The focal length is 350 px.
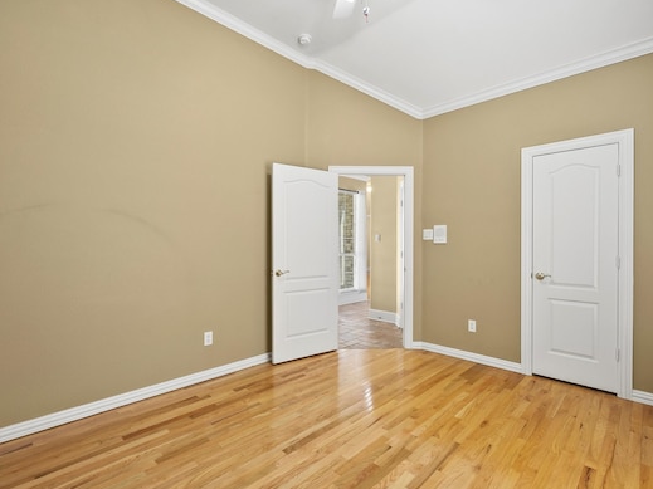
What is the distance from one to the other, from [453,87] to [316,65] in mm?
1510

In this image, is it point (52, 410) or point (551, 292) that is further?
point (551, 292)

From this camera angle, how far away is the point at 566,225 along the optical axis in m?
3.12

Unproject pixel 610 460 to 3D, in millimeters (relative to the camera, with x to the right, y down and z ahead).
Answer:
(1673, 1270, 2010)

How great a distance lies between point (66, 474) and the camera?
1992 millimetres

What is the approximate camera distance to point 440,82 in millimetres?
3648

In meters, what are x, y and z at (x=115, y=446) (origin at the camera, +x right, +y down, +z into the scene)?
(-1.29, 1.24, 2.24)

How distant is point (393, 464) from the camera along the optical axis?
6.59 ft

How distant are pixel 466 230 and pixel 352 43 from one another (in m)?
2.25

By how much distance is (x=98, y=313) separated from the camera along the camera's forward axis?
2615mm

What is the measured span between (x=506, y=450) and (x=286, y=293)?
228 cm

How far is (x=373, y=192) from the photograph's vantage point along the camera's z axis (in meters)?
5.94

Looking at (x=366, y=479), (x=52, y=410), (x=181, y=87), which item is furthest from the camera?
(x=181, y=87)

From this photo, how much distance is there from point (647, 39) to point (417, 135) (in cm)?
214

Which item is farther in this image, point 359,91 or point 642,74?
point 359,91

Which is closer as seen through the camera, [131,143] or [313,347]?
[131,143]

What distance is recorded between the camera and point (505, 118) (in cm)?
356

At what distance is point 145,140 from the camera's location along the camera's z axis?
282cm

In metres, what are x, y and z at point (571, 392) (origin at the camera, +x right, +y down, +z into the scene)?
(2.10, 1.27, 2.94)

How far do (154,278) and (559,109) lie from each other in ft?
12.7

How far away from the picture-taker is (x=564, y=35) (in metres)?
2.77

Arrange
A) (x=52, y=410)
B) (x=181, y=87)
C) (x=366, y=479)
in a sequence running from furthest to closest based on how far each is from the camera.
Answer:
(x=181, y=87)
(x=52, y=410)
(x=366, y=479)

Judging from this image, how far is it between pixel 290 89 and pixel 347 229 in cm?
417
